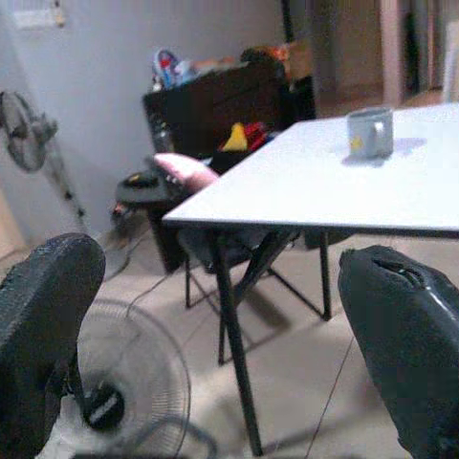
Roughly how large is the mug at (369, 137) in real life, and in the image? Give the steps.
Real span ≈ 9.4 cm
Opposite edges: (369, 108), (369, 157)
Apparent span = 157 − 108 = 49 px
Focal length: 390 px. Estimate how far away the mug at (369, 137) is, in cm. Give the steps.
Depth = focal length × real span ÷ apparent span = 390 × 9.4 ÷ 49 = 74.8 cm
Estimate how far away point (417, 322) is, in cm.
7.1
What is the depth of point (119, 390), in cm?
82.7
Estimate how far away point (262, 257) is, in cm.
84.7
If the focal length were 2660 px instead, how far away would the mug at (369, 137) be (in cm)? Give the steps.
Depth = focal length × real span ÷ apparent span = 2660 × 9.4 ÷ 49 = 510.3 cm
